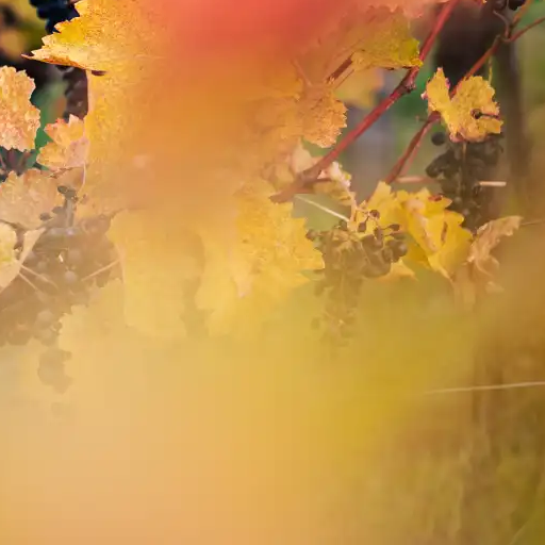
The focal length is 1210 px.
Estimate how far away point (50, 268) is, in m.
1.070
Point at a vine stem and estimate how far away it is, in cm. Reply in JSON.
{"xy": [373, 114], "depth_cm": 111.6}
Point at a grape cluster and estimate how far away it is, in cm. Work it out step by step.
Location: (53, 285)
Edges: (37, 375), (75, 194)
Size in the image = √((75 - 37)² + (375 - 194)²) = 185 px
Actual size ≈ 16.4 cm
Depth = focal length · actual size / size in the image = 1210 · 16.4 / 185 = 107.3 cm
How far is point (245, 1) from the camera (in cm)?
101.4
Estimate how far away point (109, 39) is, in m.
0.973
